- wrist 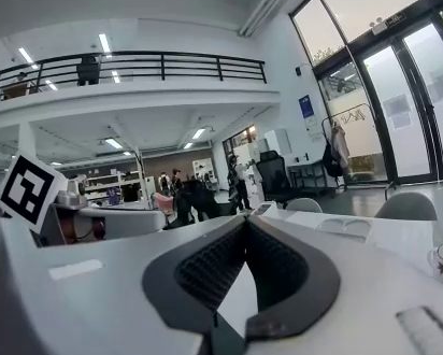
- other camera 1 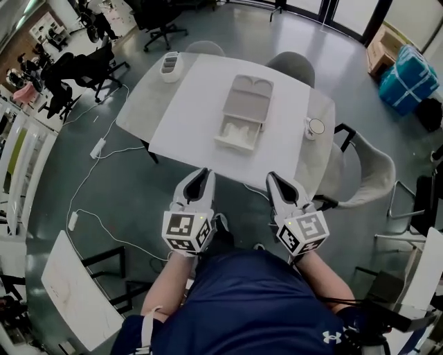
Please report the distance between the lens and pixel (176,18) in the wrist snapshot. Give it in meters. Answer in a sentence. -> That's 2.61 m.
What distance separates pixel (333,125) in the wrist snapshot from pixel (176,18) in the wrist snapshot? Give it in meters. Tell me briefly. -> About 4.19 m, straight-line.
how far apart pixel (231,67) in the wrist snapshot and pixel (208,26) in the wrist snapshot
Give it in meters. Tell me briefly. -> Straight line: 1.40 m.
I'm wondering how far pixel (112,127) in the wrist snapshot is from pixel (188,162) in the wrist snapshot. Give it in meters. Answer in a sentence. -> That's roughly 3.05 m.
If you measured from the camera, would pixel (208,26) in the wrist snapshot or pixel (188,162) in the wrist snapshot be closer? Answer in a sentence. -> Pixel (208,26) in the wrist snapshot is in front.
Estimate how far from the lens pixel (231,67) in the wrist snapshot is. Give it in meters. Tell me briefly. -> Around 3.17 m.
